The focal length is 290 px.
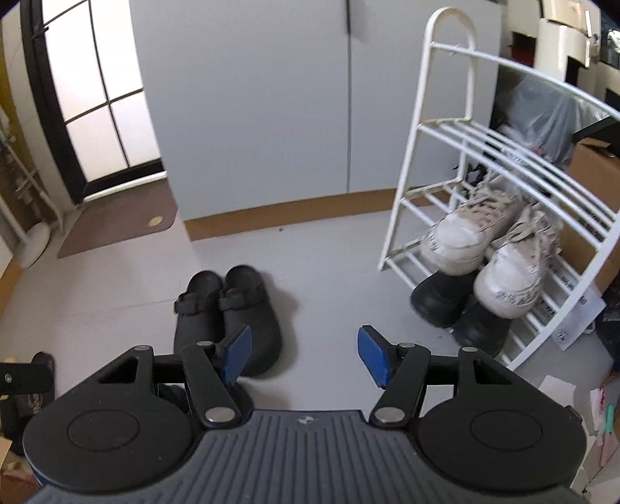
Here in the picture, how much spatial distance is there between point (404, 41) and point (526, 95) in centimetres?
49.9

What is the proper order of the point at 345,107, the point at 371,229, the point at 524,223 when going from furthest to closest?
the point at 371,229 → the point at 345,107 → the point at 524,223

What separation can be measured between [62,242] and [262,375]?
3.674ft

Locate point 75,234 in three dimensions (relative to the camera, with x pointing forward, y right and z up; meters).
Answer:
(0.968, -1.032, 0.125)

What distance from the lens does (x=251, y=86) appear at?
57.0 centimetres

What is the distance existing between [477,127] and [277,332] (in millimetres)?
647

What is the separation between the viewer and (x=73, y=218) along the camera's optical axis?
3.486 ft

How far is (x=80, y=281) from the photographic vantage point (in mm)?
765

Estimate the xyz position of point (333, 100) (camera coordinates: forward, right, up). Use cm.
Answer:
(63.1, 6.5, 40.0)

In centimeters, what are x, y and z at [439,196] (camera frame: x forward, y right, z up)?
(92.9, 46.7, 23.3)

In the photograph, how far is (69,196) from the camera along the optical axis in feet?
3.508

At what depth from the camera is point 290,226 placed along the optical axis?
2.931ft

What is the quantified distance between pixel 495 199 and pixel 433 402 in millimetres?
398

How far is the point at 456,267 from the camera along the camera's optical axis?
16.09 inches

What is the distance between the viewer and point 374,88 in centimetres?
62.1

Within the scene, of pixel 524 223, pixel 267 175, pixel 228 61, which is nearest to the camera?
pixel 524 223

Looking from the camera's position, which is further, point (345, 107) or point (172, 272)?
point (172, 272)

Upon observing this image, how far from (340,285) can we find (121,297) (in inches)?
24.77

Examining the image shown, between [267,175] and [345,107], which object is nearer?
[345,107]

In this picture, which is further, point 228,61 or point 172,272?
point 172,272

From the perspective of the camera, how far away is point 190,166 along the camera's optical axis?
0.681m

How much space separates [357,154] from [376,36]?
1.113ft

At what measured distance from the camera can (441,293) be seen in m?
0.530
